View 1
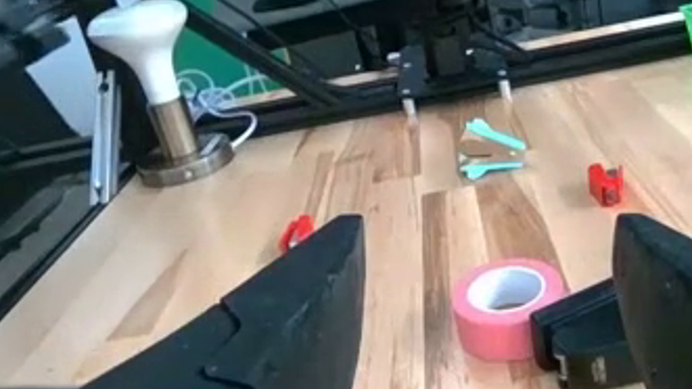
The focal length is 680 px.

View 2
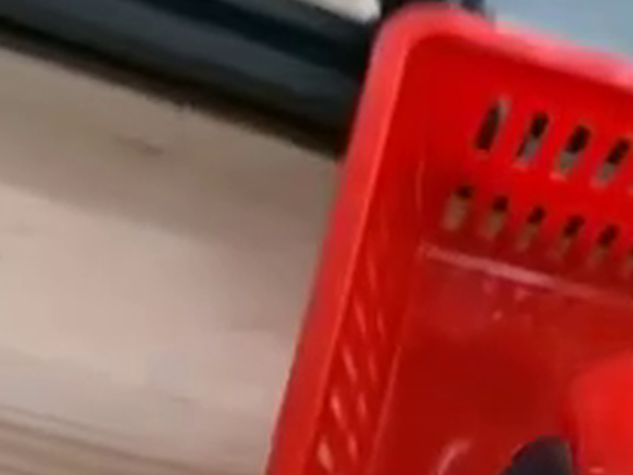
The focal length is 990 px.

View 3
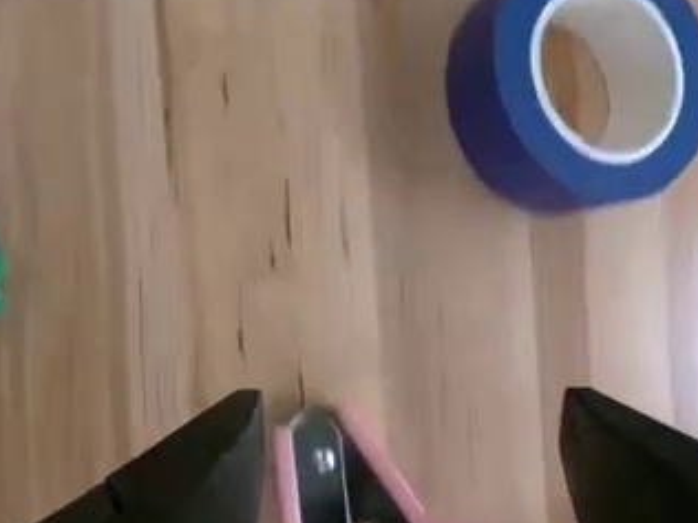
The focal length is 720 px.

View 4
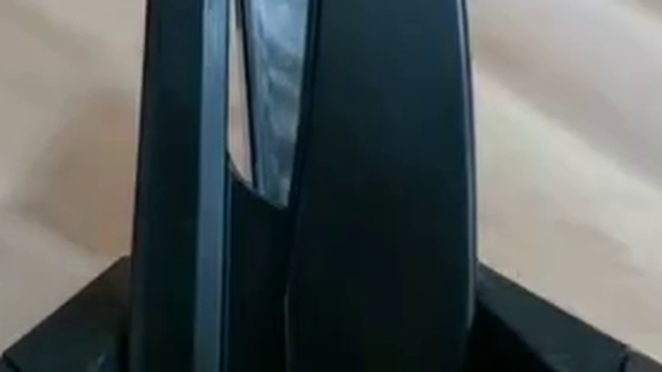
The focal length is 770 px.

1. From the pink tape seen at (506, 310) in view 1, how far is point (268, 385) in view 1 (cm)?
30.2
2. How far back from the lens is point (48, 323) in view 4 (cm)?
8.1
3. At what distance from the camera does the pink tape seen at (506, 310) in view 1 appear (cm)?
35.0
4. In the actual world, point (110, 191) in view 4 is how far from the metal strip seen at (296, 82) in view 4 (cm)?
10.2
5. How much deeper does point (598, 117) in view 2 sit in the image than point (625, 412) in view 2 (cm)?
4.6
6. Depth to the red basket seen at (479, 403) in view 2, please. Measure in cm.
17.6
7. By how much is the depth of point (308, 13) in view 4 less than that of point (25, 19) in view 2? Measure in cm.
11.0
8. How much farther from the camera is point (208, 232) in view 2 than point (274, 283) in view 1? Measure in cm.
11.0
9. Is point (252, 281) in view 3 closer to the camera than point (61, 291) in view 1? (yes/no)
Yes.
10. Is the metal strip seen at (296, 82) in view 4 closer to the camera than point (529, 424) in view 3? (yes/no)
Yes.
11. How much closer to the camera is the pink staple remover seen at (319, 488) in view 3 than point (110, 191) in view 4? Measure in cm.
2.4
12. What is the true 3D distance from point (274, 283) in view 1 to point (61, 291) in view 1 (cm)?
52.9
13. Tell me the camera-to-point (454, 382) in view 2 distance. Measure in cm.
17.6
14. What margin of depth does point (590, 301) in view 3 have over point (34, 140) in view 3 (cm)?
4.4
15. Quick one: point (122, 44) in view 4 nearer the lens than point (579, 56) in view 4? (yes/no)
Yes.
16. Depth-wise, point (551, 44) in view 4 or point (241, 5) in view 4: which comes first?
point (241, 5) in view 4
